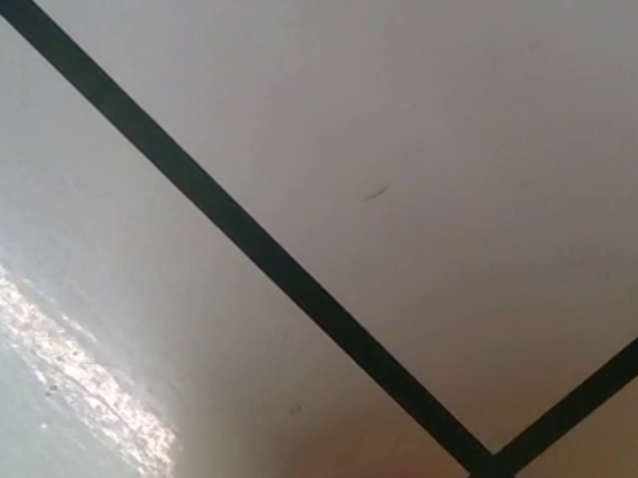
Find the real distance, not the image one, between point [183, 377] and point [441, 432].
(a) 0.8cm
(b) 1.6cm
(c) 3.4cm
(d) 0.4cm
(c)
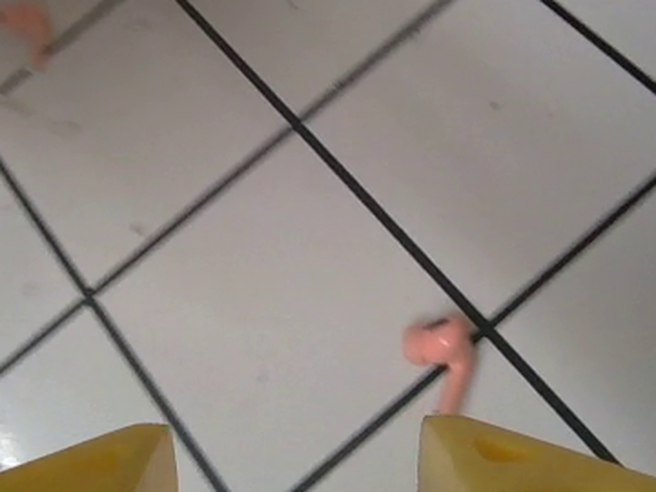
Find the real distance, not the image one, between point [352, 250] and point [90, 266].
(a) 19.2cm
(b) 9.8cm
(b)
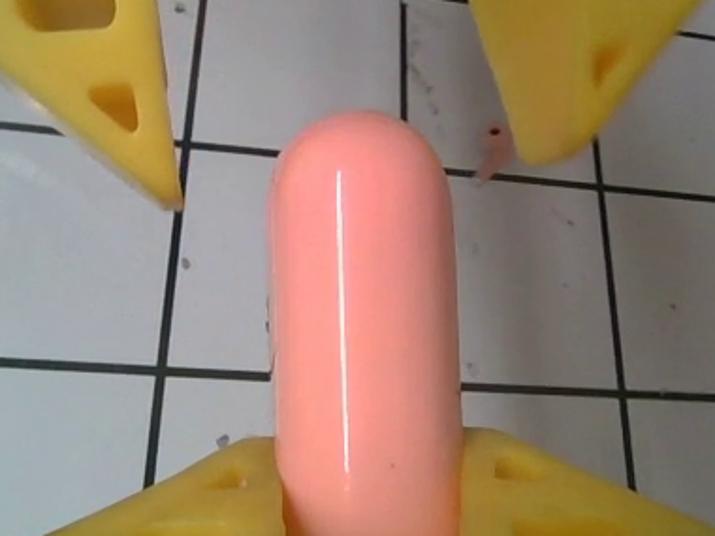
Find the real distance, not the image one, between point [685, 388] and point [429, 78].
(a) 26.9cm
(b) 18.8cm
(b)
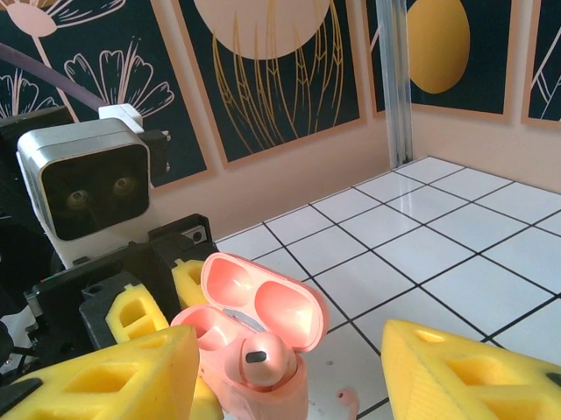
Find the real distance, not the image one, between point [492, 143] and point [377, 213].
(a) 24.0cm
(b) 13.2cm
(a)
